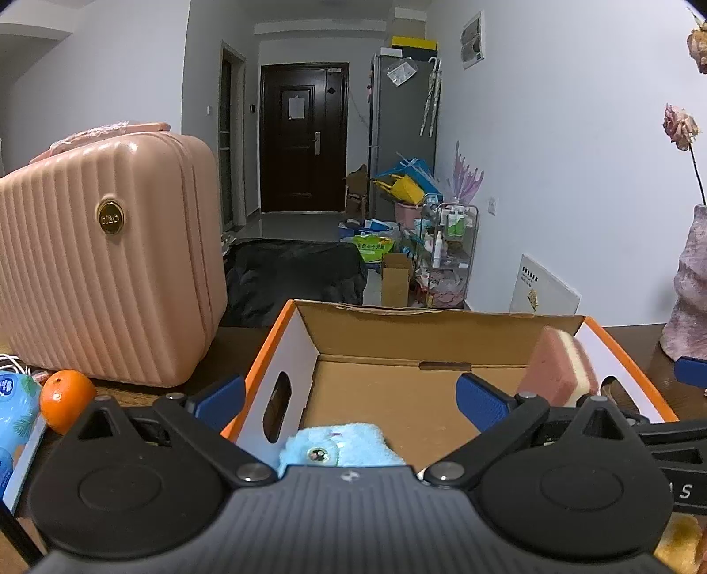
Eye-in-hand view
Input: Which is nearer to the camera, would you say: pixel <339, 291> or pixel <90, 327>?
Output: pixel <90, 327>
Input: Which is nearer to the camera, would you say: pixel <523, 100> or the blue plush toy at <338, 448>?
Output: the blue plush toy at <338, 448>
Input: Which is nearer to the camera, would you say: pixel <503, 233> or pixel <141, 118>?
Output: pixel <503, 233>
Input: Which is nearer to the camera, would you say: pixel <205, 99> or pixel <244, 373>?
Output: pixel <244, 373>
